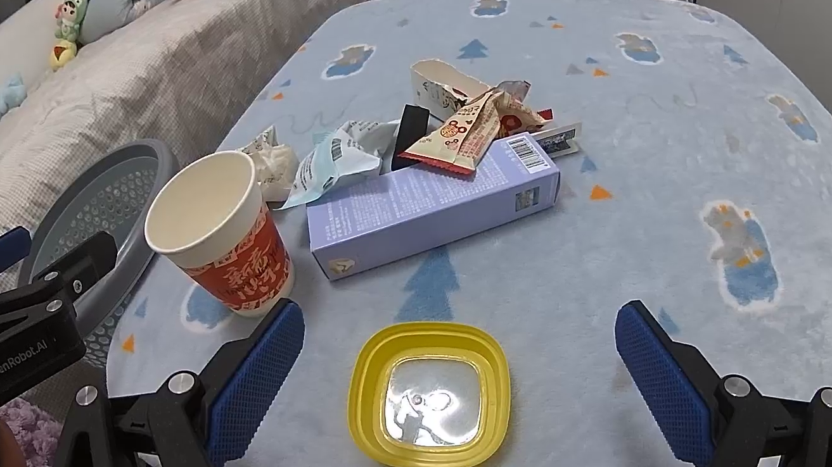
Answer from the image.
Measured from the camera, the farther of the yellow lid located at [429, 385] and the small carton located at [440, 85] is the small carton.
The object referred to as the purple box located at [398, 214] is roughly 6 inches long.
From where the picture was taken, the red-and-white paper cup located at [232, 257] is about 6 inches away.
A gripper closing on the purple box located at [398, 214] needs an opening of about 2 inches.
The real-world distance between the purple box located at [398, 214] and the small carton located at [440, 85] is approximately 5 inches.
